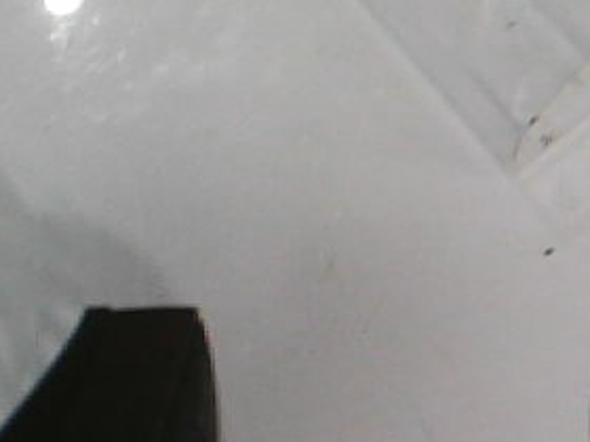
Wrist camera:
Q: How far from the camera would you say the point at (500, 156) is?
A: 34.4 centimetres from the camera.
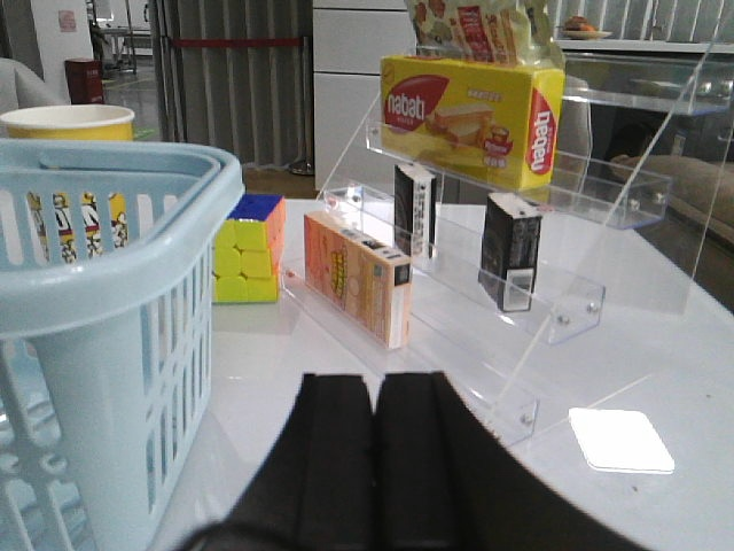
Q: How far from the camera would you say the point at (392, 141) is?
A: 58.0 centimetres from the camera.
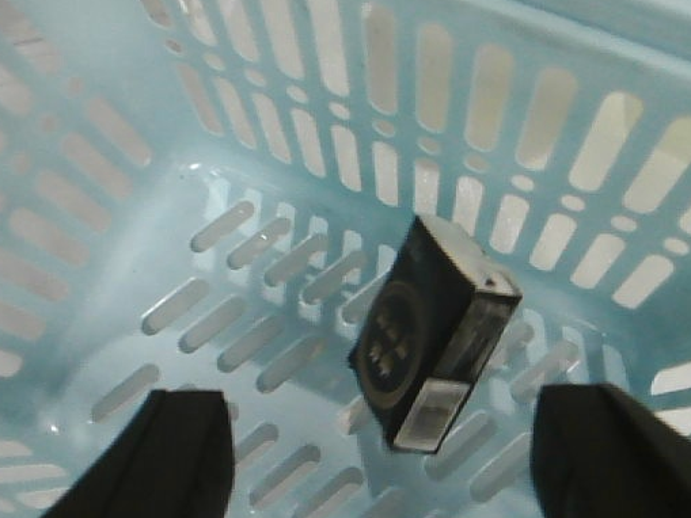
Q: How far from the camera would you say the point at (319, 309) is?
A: 32.8 centimetres from the camera.
